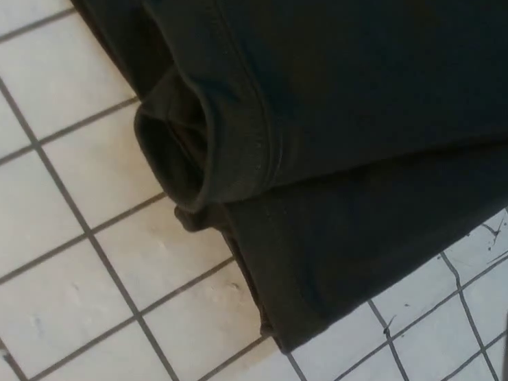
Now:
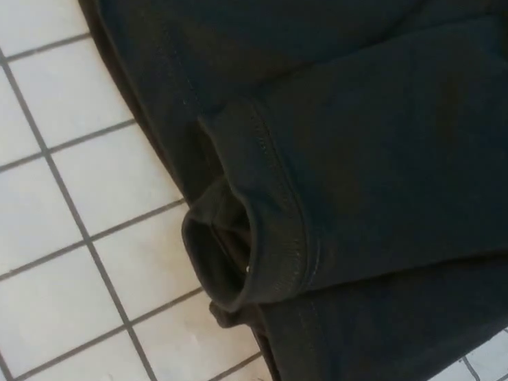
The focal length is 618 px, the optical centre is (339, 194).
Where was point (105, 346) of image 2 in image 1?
[67, 256]
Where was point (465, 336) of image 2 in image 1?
[444, 231]
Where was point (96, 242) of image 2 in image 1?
[45, 147]
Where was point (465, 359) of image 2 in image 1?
[443, 254]
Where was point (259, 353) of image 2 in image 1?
[231, 258]
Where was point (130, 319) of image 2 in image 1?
[91, 227]
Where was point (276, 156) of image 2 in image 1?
[232, 42]
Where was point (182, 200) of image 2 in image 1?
[135, 98]
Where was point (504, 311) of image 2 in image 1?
[483, 203]
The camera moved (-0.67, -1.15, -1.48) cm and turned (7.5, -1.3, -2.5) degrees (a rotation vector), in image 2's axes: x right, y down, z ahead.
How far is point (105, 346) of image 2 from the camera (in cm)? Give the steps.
In image 1: (67, 256)
Lens distortion: small
With the camera's turn undone = (67, 256) rotated by (-7.5, 1.3, 2.5) degrees = (74, 326)
Parallax in x = 74 − 105 = -31 px
Pixels from centre = 74 − 339 = -265 px
Depth = (focal length × move right − pixels from centre × move ahead) ÷ parallax = (618 × (-0.67) − (-265) × (-1.48)) ÷ (-31) = (-414.06 − 392.2) ÷ (-31) = -806.26 ÷ (-31) = 26.0 cm
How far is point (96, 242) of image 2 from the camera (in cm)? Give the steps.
In image 1: (45, 147)
Lens distortion: small
With the camera's turn undone = (45, 147) rotated by (-7.5, 1.3, 2.5) degrees = (63, 216)
Parallax in x = 63 − 96 = -33 px
Pixels from centre = 63 − 339 = -276 px
Depth = (focal length × move right − pixels from centre × move ahead) ÷ parallax = (618 × (-0.67) − (-276) × (-1.48)) ÷ (-33) = (-414.06 − 408.48) ÷ (-33) = -822.54 ÷ (-33) = 24.9 cm
